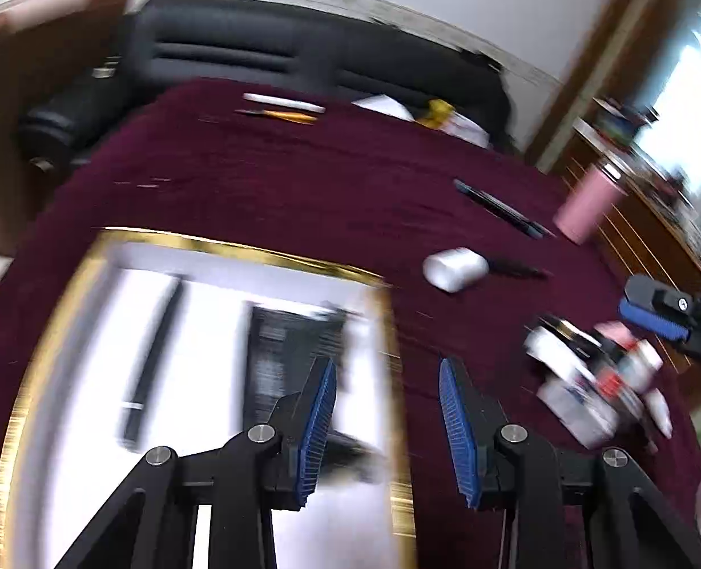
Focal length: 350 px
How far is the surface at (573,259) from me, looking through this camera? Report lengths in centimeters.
It's roughly 49.9 centimeters from the lens.
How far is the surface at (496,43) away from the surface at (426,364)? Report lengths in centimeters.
175.0 centimeters
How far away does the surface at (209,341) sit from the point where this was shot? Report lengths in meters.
About 0.240 meters.
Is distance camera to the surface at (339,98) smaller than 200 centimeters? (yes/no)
yes
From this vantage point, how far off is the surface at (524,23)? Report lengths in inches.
Approximately 47.5 inches.
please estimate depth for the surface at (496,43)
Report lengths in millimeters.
Estimated at 1318 millimeters.
